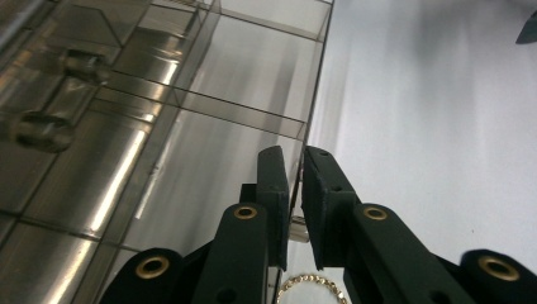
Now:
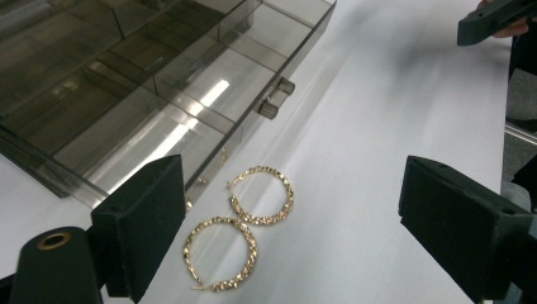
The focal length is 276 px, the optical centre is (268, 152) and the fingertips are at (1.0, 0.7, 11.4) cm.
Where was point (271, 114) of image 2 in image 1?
[307, 237]
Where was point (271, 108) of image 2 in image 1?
[302, 232]
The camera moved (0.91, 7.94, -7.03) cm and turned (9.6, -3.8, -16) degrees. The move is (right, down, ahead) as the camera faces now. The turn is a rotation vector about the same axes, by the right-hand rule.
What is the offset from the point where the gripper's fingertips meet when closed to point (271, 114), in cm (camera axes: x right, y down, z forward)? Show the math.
In image 1: (307, 237)
Lens distortion: small
Corrected for the turn = (307, 237) rotated by (-9.6, 3.8, 16) degrees = (295, 302)
Parallax in y = 302 - 114 = 188 px
Pixels from centre = 302 - 152 = 150 px
Depth = (focal length * move down - pixels from centre * move ahead) / parallax = (276 * 7.94 - 150 * (-7.03)) / 188 = (2191.44 - (-1054.5)) / 188 = 3245.94 / 188 = 17.3 cm
Right of the camera = (x - centre x) * depth / focal length = (271 - 268) * 17.3 / 276 = 0.2 cm
Down from the camera = (y - centre y) * depth / focal length = (114 - 152) * 17.3 / 276 = -2.4 cm
From the fingertips = (right, down, depth) - fingertips = (0.2, -2.4, 17.3) - (1.0, 0.7, 11.4) = (-0.8, -3.1, 5.9) cm
If I closed now, would that point be between the fingertips? no
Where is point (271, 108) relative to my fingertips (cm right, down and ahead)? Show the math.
In image 1: (302, 232)
Lens distortion: small
Corrected for the turn = (302, 232) rotated by (-9.6, 3.8, 16) degrees = (292, 295)
Parallax in y = 295 - 108 = 187 px
Pixels from centre = 295 - 152 = 143 px
Depth = (focal length * move down - pixels from centre * move ahead) / parallax = (276 * 7.94 - 143 * (-7.03)) / 187 = (2191.44 - (-1005.29)) / 187 = 3196.73 / 187 = 17.1 cm
Right of the camera = (x - centre x) * depth / focal length = (271 - 268) * 17.1 / 276 = 0.2 cm
Down from the camera = (y - centre y) * depth / focal length = (108 - 152) * 17.1 / 276 = -2.7 cm
From the fingertips = (right, down, depth) - fingertips = (0.2, -2.7, 17.1) - (1.0, 0.7, 11.4) = (-0.8, -3.4, 5.7) cm
If I closed now, would that point be between the fingertips? no
